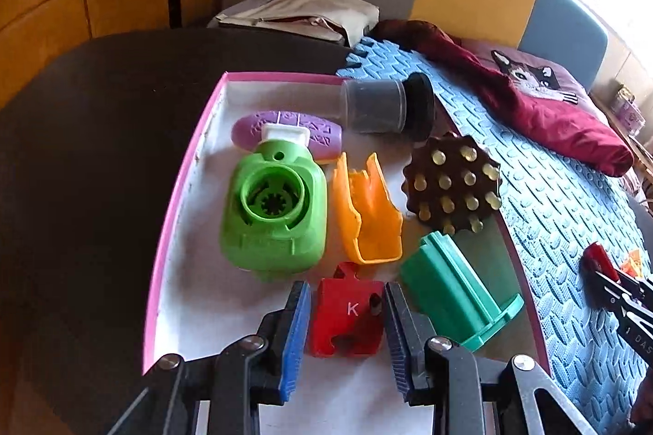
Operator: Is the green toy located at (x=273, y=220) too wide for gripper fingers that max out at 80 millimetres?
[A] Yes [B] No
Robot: B
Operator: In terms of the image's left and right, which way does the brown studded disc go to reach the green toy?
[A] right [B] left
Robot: B
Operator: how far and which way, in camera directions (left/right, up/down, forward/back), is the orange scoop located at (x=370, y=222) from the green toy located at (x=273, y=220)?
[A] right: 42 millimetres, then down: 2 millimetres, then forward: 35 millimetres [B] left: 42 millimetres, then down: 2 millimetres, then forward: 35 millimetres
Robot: A
